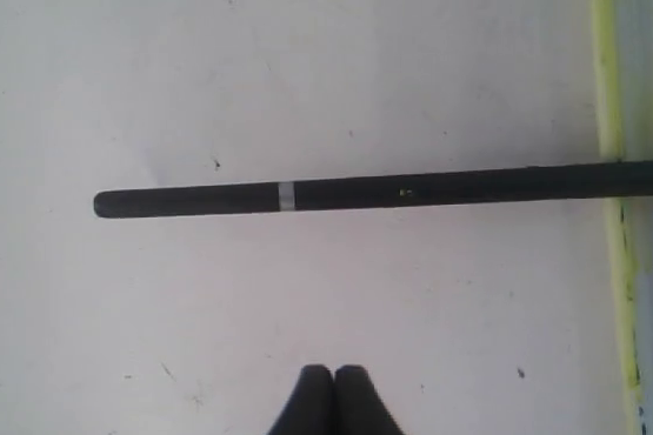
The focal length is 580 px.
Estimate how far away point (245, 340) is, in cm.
22.4
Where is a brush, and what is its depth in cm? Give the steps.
Location: (398, 191)
Endpoints: (397, 175), (399, 207)
Size in pixels = √((399 − 397)² + (207 − 175)²) = 32 px
Actual size ≈ 1.0 cm
Distance from the camera = focal length × actual size / size in pixels = 580 × 1.0 / 32 = 18.1 cm
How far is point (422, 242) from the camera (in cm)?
21.9
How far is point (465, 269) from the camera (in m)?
0.22
